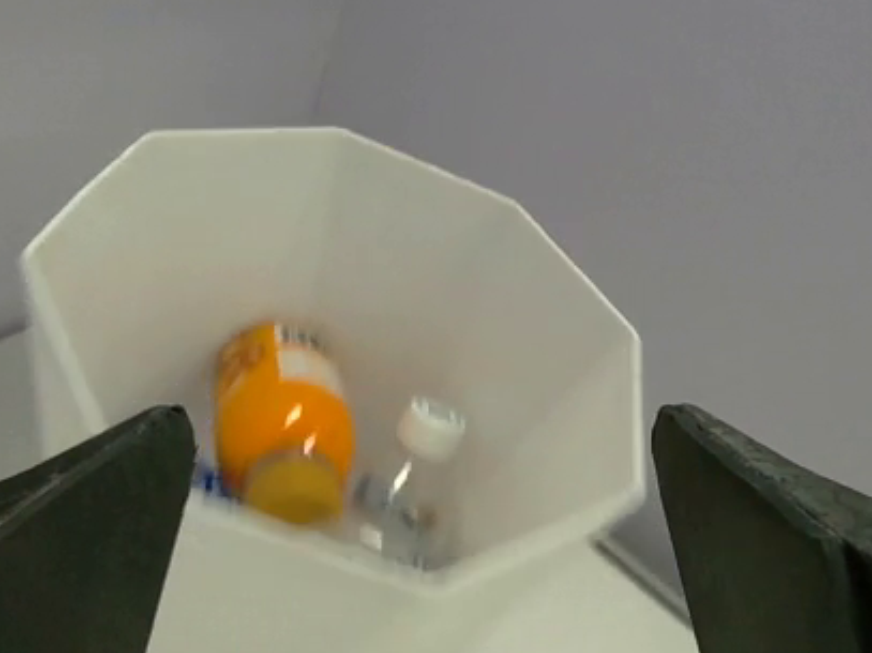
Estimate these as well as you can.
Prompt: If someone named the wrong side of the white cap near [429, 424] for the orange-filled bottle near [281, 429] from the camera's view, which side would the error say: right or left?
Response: right

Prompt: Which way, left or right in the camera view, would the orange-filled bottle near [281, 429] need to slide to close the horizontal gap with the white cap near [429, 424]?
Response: right

